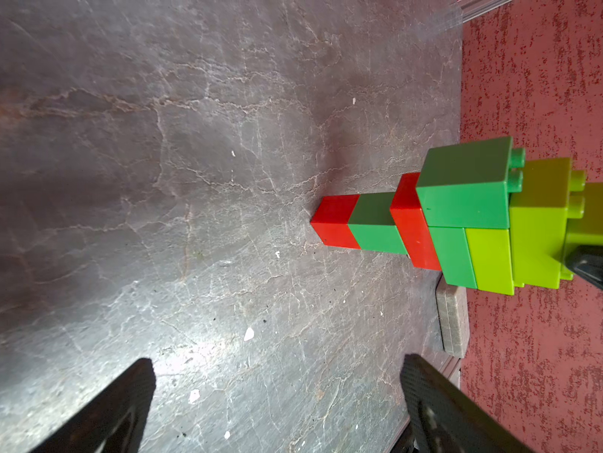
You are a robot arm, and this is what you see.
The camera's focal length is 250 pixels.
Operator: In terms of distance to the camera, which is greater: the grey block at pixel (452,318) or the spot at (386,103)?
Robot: the grey block at pixel (452,318)
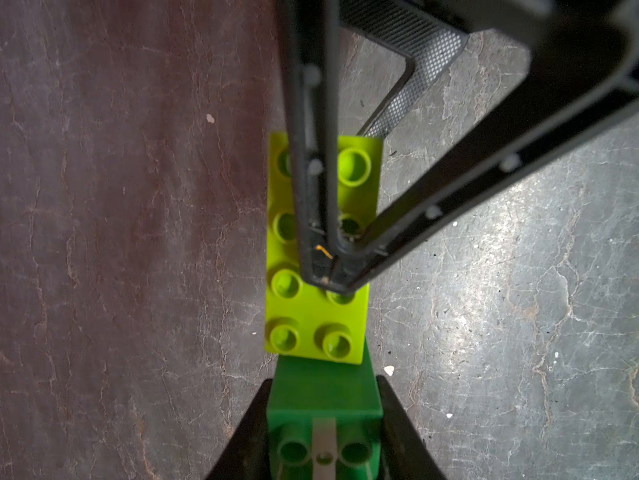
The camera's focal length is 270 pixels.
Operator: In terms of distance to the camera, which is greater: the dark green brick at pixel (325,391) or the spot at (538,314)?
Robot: the spot at (538,314)
